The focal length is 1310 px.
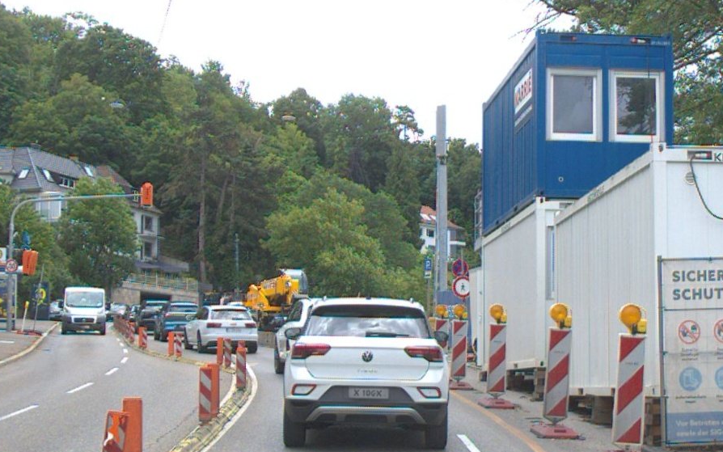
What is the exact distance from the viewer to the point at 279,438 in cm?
1481

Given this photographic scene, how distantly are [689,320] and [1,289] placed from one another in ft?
169

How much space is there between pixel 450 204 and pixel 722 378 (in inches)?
1543

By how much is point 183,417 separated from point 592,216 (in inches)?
248

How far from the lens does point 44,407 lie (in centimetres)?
1982

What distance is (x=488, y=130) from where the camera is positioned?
28.3 m

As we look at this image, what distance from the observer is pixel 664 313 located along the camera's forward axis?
1483 centimetres

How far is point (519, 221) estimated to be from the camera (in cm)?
2429

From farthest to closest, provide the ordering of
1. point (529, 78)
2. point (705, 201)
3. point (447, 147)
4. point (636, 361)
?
point (447, 147) > point (529, 78) > point (705, 201) > point (636, 361)

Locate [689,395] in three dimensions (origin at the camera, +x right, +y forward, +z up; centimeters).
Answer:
(328, 1289, -161)

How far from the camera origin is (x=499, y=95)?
88.4 ft

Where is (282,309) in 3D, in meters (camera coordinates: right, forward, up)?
(-3.27, 54.17, -3.29)

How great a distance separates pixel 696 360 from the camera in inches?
580

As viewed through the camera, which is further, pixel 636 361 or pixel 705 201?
pixel 705 201

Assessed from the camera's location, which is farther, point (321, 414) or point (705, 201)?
point (705, 201)

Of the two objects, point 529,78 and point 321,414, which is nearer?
point 321,414

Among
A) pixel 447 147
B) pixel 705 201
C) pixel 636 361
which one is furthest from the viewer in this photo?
pixel 447 147

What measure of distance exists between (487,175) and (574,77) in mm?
5827

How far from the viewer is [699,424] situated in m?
12.9

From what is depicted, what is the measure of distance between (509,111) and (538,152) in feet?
10.8

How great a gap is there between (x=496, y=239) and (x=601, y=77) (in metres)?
5.13

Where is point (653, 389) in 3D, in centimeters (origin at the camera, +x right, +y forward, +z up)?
(289, 1279, -154)

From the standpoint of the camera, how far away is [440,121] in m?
51.8
